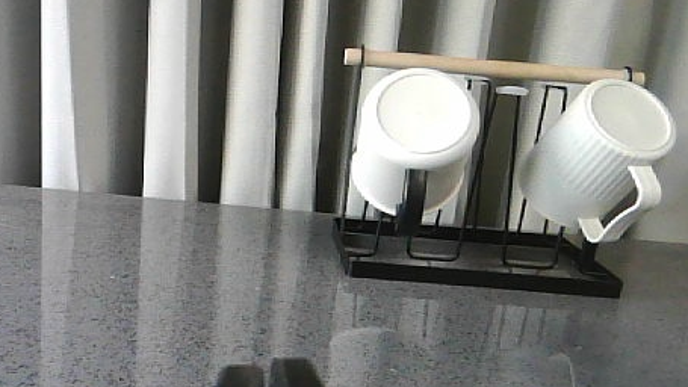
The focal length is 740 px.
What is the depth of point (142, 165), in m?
0.826
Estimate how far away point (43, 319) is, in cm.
47.8
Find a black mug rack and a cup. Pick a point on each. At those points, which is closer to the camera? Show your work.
Black mug rack: pixel (381, 245), depth: about 65.8 cm
Cup: pixel (598, 154), depth: about 55.1 cm
Compare the depths: 55.1 < 65.8
Answer: cup
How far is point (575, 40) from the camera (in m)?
0.729
